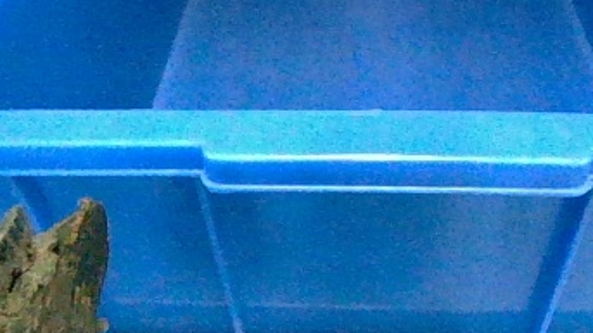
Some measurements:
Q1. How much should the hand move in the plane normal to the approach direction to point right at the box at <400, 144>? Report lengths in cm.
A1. 0.9 cm right; 5.1 cm down

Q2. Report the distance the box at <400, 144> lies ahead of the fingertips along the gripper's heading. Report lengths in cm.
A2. Approximately 9.4 cm

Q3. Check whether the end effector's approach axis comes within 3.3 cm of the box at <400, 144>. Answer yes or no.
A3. No

